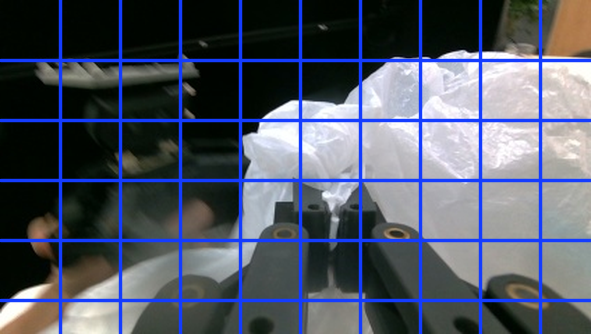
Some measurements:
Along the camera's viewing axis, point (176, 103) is 8 inches out.
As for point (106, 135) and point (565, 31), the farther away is point (565, 31).
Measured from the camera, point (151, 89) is 7 inches away.
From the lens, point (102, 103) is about 6 inches away.
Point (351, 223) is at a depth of 3 inches.
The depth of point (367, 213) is 3 inches.
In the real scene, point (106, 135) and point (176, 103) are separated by 2 inches, point to point.
